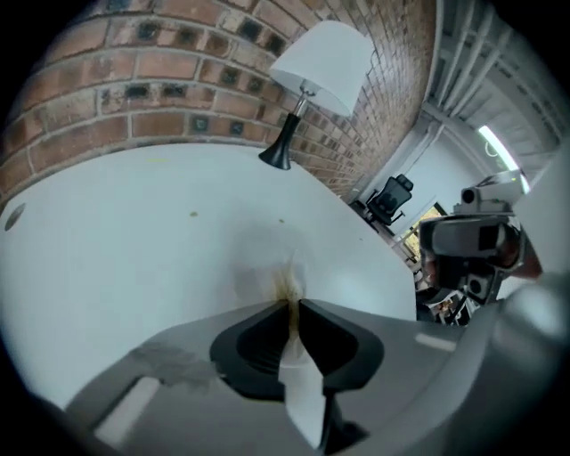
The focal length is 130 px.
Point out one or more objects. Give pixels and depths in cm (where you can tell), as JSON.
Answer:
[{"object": "white table", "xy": [134, 240]}, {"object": "white shade", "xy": [323, 64]}, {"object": "crumpled white tissue", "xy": [287, 278], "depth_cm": 12.8}, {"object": "brick wall", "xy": [160, 80]}]

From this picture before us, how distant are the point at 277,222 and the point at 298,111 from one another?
0.975 feet

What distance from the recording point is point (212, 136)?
272 millimetres

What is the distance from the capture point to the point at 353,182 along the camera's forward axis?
1551 millimetres

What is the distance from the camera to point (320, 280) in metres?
0.155

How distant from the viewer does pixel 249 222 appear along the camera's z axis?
0.167 m

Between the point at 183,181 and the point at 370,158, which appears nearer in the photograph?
the point at 183,181

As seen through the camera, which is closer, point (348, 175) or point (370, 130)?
point (370, 130)

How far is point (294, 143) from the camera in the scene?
1.588 ft

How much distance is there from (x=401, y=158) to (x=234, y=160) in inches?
136.41

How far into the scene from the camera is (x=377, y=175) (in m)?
2.560

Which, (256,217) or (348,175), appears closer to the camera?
(256,217)

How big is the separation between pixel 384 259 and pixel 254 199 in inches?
11.69

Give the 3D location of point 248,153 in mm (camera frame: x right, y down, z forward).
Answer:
(-111, -216, 322)

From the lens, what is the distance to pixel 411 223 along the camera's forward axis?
96.87 inches

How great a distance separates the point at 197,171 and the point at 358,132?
99.4 centimetres

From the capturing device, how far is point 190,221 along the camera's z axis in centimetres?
12.8

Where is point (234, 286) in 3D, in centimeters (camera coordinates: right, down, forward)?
(-4.8, 4.6, 10.9)
